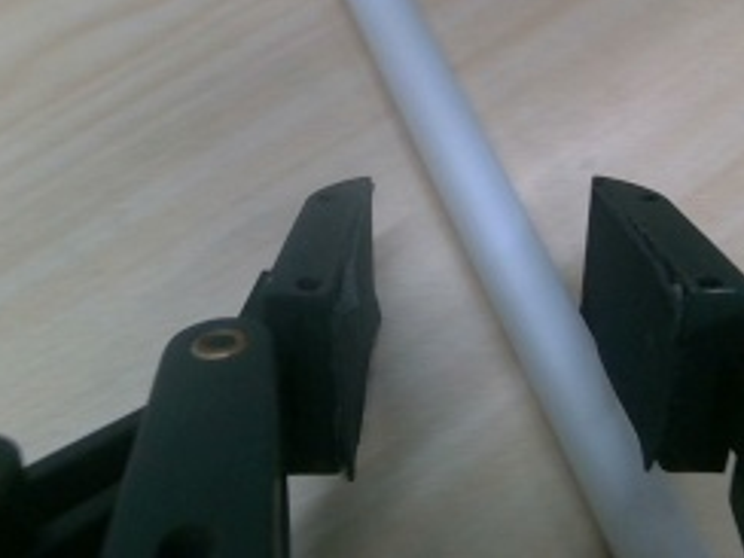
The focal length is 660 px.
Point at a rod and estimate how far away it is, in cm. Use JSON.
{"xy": [458, 153], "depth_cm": 12.5}
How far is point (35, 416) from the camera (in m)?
0.106
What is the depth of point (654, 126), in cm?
13.1
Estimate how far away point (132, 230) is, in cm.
12.0
